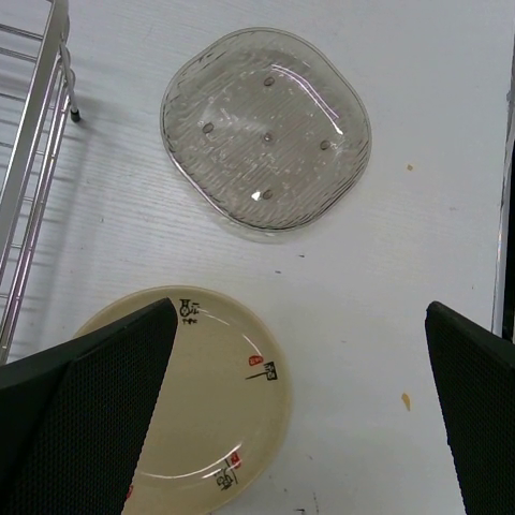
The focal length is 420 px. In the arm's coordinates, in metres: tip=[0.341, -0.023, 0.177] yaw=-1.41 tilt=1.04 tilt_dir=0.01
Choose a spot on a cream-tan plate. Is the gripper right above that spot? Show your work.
Cream-tan plate: pixel (223, 408)
Where the gripper would land: (252, 315)
Error right in the image ≈ -0.017 m
Error up in the image ≈ -0.065 m
Image right, in the arm's axes = (cos(yaw), sin(yaw)) = (cos(-1.41), sin(-1.41)) = (0.160, -0.987)
Image up, in the arm's axes = (-sin(yaw), cos(yaw)) = (0.987, 0.160)
Move = error right * image right + error up * image up = -0.017 * (0.160, -0.987) + (-0.065) * (0.987, 0.160) = (-0.067, 0.006) m
Goal = tip + move = (0.341, -0.023) + (-0.067, 0.006) = (0.274, -0.017) m
Distance to move = sqrt((-0.067)^2 + 0.006^2) = 0.067 m
Lined up (within 0.02 m)? 0.067 >= 0.02, so no
